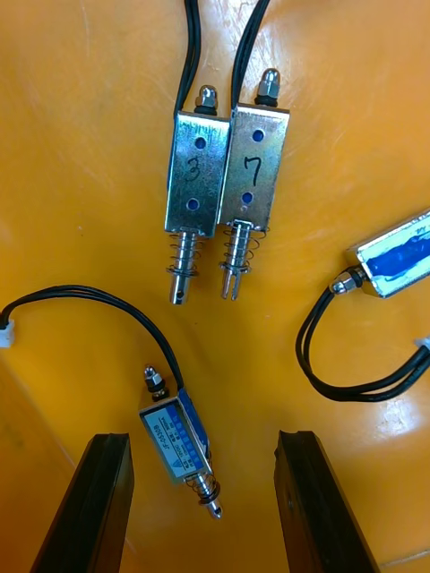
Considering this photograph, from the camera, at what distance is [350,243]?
108mm

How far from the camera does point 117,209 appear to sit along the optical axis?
0.10 metres

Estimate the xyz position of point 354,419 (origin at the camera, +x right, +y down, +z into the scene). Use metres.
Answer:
(0.053, 0.050, 0.124)

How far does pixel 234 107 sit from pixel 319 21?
0.116ft

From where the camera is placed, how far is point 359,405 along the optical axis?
0.12 metres

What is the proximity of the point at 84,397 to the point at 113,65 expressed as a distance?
103mm

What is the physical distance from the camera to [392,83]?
0.10 metres

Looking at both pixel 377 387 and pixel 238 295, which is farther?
pixel 238 295

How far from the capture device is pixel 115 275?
0.11m

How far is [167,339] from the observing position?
0.379ft

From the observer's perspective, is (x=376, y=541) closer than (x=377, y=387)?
No

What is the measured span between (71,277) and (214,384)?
2.31 inches

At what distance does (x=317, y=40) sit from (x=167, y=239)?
68 mm

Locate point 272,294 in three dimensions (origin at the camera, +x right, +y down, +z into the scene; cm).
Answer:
(2.1, 0.5, 11.2)

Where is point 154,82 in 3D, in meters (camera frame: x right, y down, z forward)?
(-0.014, -0.054, 0.096)

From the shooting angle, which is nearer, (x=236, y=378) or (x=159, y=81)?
(x=159, y=81)

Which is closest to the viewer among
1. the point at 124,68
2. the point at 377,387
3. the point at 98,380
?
the point at 377,387

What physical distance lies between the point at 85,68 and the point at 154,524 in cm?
15.8

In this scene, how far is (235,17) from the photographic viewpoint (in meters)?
0.09

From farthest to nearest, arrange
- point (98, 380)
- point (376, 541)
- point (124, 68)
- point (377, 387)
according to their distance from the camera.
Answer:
point (376, 541), point (98, 380), point (124, 68), point (377, 387)

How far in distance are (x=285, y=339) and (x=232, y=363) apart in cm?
1.9

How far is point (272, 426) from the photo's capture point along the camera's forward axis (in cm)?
12.5

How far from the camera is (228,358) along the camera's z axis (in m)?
0.12
